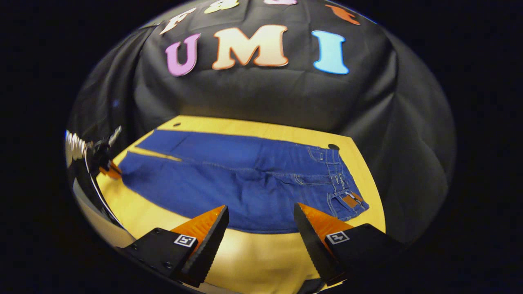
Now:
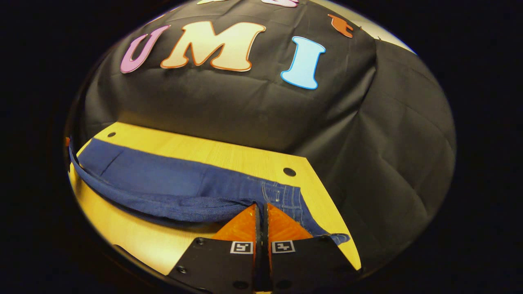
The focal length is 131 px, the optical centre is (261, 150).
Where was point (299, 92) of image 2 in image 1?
[334, 78]
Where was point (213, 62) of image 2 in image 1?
[256, 61]
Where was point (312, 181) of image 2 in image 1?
[355, 157]
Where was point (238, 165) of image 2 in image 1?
[289, 141]
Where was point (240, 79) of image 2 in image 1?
[281, 72]
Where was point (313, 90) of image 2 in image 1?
[345, 74]
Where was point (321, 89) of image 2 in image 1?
[352, 73]
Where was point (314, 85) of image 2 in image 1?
[346, 71]
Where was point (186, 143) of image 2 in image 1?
[245, 126]
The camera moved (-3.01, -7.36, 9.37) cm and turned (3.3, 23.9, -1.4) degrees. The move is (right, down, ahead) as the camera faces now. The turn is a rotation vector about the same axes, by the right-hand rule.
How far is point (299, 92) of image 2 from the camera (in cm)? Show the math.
In image 1: (334, 78)
Lens distortion: too large to triangulate
Estimated depth: about 49.6 cm
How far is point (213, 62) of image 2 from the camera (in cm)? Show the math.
In image 1: (256, 61)
Lens distortion: too large to triangulate
Estimated depth: about 37.2 cm
